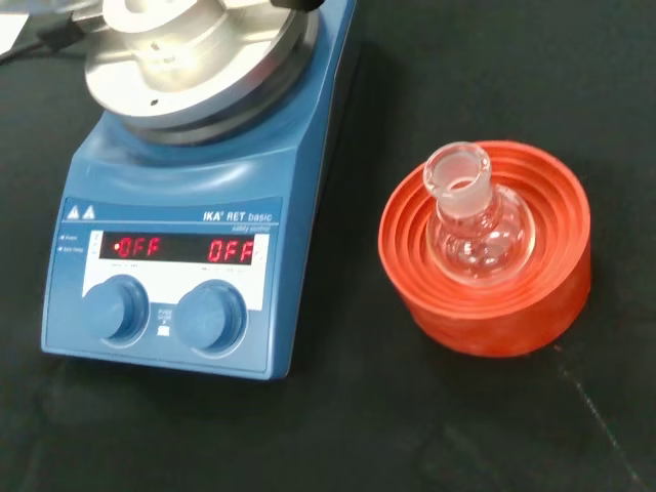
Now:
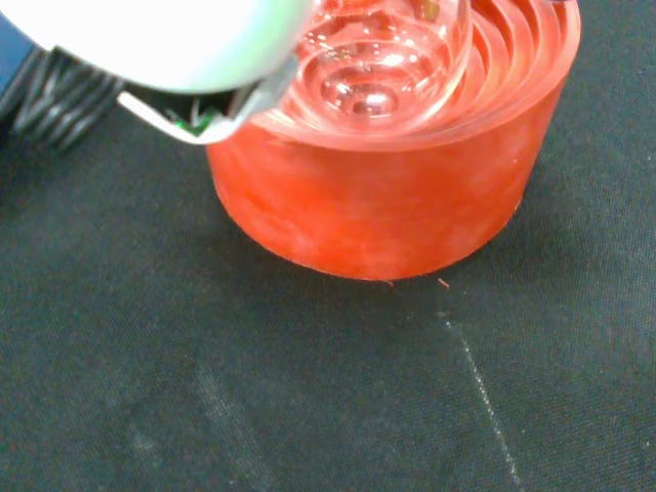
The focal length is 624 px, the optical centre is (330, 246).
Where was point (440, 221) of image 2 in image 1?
[544, 325]
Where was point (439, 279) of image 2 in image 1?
[554, 346]
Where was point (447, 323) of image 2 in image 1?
[564, 372]
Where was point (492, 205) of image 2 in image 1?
[570, 305]
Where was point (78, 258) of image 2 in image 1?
[362, 378]
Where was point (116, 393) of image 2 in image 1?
[408, 444]
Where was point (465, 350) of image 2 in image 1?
[578, 385]
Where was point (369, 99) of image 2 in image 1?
[488, 262]
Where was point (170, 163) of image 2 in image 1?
[387, 311]
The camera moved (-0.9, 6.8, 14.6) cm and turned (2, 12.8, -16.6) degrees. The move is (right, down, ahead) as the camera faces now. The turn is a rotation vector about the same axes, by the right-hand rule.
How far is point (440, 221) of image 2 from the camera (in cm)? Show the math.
In image 1: (544, 325)
Lens distortion: small
With the camera's turn undone = (544, 325) rotated by (-2, -12.8, 16.6) degrees = (367, 379)
Shift in y = 379 - 221 = 158 px
Pixels from centre = 379 - 246 = 133 px
Depth = (focal length * move down - pixels from centre * move ahead) / shift = (624 * 6.8 - 133 * 14.6) / 158 = (4243.2 - 1941.8) / 158 = 2301.4 / 158 = 14.6 cm
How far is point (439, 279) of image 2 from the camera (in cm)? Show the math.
In image 1: (554, 346)
Lens distortion: small
With the camera's turn undone = (554, 346) rotated by (-2, -12.8, 16.6) degrees = (370, 401)
Shift in y = 401 - 279 = 122 px
Pixels from centre = 401 - 246 = 155 px
Depth = (focal length * move down - pixels from centre * move ahead) / shift = (624 * 6.8 - 155 * 14.6) / 122 = (4243.2 - 2263) / 122 = 1980.2 / 122 = 16.2 cm
